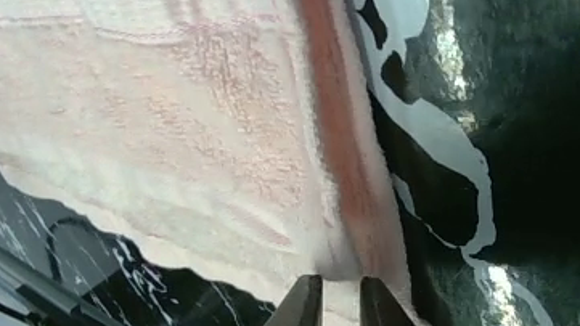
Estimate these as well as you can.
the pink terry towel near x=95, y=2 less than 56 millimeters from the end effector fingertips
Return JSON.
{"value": false}
